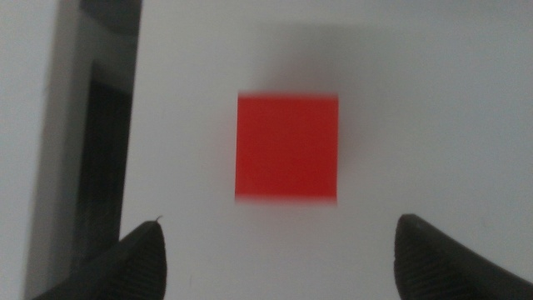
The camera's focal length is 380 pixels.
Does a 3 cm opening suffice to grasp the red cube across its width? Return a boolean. False
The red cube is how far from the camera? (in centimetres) 18.4
